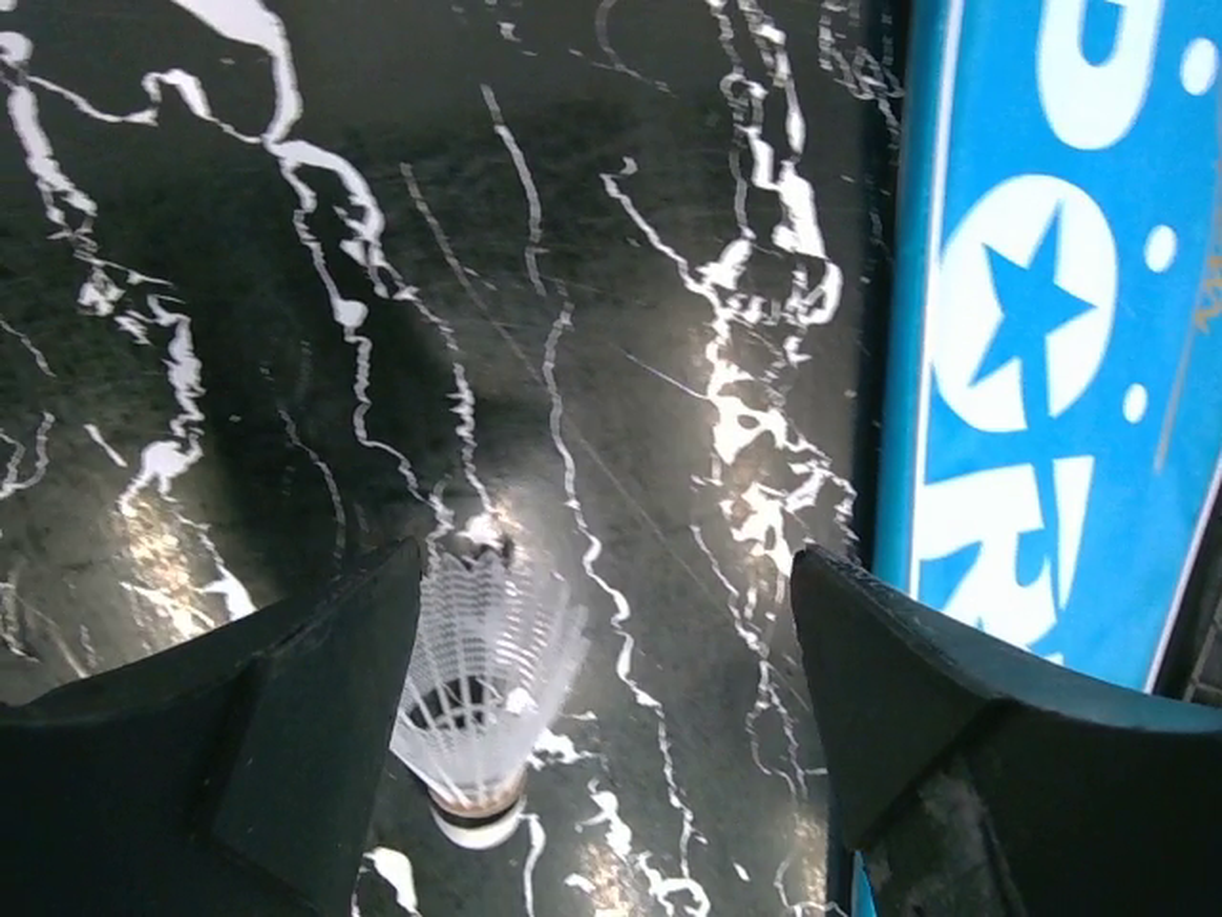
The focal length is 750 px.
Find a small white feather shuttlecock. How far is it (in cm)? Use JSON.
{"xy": [503, 644], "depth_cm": 22.3}
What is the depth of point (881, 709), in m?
0.100
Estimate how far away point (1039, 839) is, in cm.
6.4
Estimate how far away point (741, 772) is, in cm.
27.3
